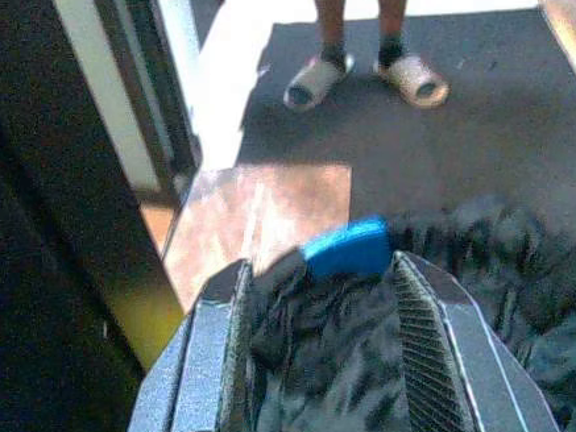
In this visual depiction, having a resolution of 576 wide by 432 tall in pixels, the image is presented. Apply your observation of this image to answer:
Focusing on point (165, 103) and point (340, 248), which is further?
point (165, 103)

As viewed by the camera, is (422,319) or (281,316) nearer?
(422,319)

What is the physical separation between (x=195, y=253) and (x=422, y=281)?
951 mm

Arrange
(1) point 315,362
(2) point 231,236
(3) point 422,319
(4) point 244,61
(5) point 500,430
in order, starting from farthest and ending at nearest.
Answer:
(4) point 244,61 > (2) point 231,236 > (1) point 315,362 > (3) point 422,319 > (5) point 500,430

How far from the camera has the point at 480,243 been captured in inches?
16.13

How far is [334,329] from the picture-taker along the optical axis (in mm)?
386

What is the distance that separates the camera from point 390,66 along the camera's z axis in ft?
4.383

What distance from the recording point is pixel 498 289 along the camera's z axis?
0.388 meters

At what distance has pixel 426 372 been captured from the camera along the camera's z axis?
0.090 meters

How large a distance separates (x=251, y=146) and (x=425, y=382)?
1.158 metres

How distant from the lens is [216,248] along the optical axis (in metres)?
1.030

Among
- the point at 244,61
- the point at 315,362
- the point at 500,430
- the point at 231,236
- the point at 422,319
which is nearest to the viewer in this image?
the point at 500,430

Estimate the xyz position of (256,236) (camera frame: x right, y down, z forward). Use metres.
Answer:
(-0.064, 0.041, 1.044)

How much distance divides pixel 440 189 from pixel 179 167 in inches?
21.49

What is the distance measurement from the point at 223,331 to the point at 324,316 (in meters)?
0.321

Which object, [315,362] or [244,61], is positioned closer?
[315,362]

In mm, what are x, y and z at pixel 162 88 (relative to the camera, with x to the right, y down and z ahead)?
(-246, -247, 1029)

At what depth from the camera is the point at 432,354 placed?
8.6 centimetres

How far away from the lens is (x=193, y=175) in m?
1.169

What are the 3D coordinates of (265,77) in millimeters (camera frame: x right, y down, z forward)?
(-62, -367, 1415)

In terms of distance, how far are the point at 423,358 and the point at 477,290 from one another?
31.5 cm

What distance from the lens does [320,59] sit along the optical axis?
1.343 meters

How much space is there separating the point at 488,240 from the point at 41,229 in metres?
0.309
